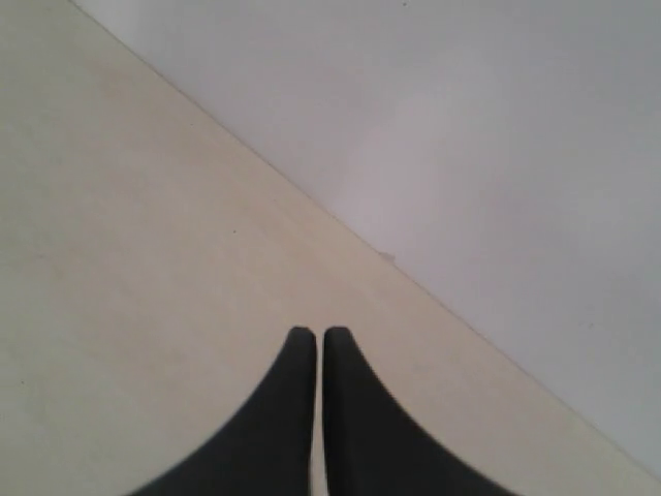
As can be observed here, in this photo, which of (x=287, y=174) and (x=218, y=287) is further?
(x=287, y=174)

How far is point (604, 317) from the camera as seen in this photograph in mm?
508

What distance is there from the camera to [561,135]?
0.47 meters

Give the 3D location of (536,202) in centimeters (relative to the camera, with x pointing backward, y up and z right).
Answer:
(-50.3, 2.4, 20.4)

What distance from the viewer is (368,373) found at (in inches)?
3.72

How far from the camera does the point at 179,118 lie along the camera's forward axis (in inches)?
27.58

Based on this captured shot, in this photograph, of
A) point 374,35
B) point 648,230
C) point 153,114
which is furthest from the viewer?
point 153,114

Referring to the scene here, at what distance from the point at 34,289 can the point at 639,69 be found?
52.7 cm

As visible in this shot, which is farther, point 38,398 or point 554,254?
point 554,254

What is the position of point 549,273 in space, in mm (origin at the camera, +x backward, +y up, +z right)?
(-523, -47, 225)

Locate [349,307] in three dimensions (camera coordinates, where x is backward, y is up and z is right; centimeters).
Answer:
(-56.0, -8.9, 2.3)

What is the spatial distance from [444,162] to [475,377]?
235mm

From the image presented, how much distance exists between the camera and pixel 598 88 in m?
0.44

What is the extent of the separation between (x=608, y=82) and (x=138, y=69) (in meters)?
0.61

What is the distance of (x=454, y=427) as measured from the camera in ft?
1.63

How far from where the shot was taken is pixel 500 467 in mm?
483

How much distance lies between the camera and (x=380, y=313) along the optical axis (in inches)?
22.47

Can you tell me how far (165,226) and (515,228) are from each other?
0.36m

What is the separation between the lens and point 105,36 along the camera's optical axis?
2.570ft

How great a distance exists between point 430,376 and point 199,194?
0.33 metres

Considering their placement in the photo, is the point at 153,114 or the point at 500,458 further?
the point at 153,114

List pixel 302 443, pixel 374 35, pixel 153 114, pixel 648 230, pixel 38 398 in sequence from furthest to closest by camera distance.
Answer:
pixel 153 114 → pixel 374 35 → pixel 648 230 → pixel 38 398 → pixel 302 443

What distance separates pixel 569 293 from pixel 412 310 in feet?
0.55
